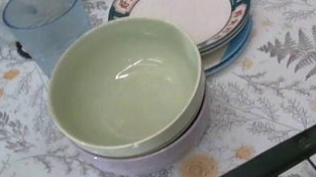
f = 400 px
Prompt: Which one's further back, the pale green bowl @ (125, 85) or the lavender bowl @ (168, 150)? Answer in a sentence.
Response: Looking at the pale green bowl @ (125, 85) and the lavender bowl @ (168, 150), the one further back is the pale green bowl.

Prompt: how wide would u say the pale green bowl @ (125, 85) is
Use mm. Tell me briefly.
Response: For the pale green bowl @ (125, 85), the width is 152 millimeters.

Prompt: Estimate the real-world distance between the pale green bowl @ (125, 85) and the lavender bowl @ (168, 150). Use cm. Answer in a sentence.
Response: The actual distance between the pale green bowl @ (125, 85) and the lavender bowl @ (168, 150) is close to 11.6 centimeters.

